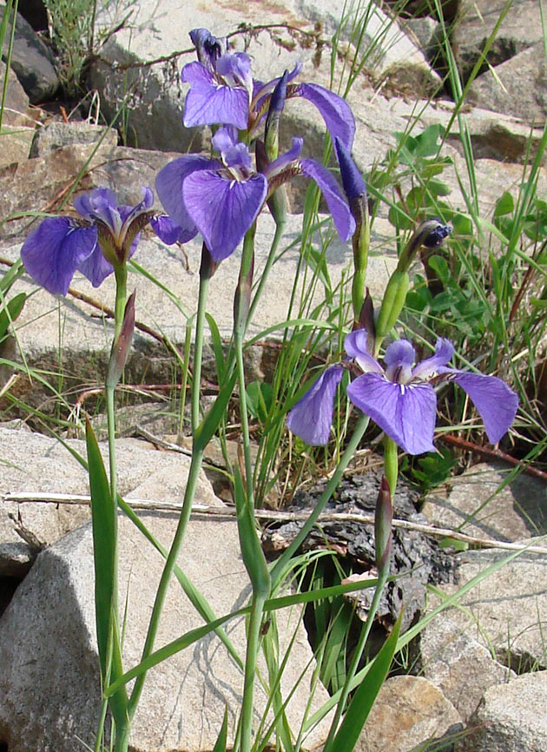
Prompt: How much distance separates the camera from the purple iris flower located at (401, 395) (inches)? Roughly is fine. Just the number.
Response: 16

Prompt: Distance of the purple iris flower located at (401, 395) relative to the green stem located at (187, 496) (inches)? Roughly is fine. Just the number.
Response: 3

Prompt: Length of the green stem located at (187, 496) (inches)? Roughly is fine. Just the number.
Response: 7

